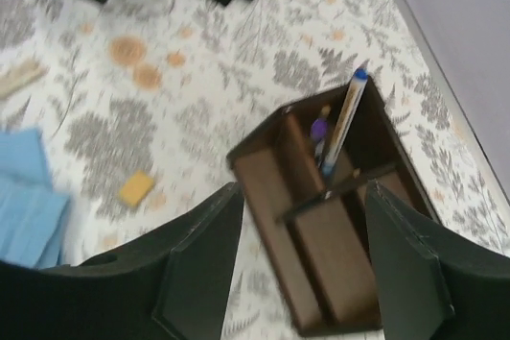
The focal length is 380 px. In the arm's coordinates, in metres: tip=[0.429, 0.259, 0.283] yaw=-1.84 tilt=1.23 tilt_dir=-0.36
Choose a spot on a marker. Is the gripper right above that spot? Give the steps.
Marker: pixel (360, 77)
Where the gripper would land: (242, 243)
Offset right in the image ≈ 0.072 m
Offset up in the image ≈ 0.119 m
Image right, in the arm's axes = (cos(yaw), sin(yaw)) = (cos(-1.84), sin(-1.84)) = (-0.266, -0.964)
Image up, in the arm's axes = (-sin(yaw), cos(yaw)) = (0.964, -0.266)
Move = offset right * image right + offset up * image up = 0.072 * (-0.266, -0.964) + 0.119 * (0.964, -0.266) = (0.096, -0.101) m
Goal = tip + move = (0.429, 0.259) + (0.096, -0.101) = (0.525, 0.158) m
Distance to move = sqrt(0.096^2 + (-0.101)^2) = 0.139 m
Lined up (within 0.02 m)? 0.139 >= 0.02, so no
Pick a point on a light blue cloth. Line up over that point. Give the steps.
Light blue cloth: pixel (33, 209)
Where the gripper would land: (242, 243)
Offset right in the image ≈ -0.185 m
Offset up in the image ≈ 0.020 m
Image right, in the arm's axes = (cos(yaw), sin(yaw)) = (cos(-1.84), sin(-1.84)) = (-0.266, -0.964)
Image up, in the arm's axes = (-sin(yaw), cos(yaw)) = (0.964, -0.266)
Move = offset right * image right + offset up * image up = -0.185 * (-0.266, -0.964) + 0.020 * (0.964, -0.266) = (0.068, 0.173) m
Goal = tip + move = (0.429, 0.259) + (0.068, 0.173) = (0.497, 0.432) m
Distance to move = sqrt(0.068^2 + 0.173^2) = 0.186 m
Lined up before the move (within 0.02 m)? 0.186 >= 0.02, so no
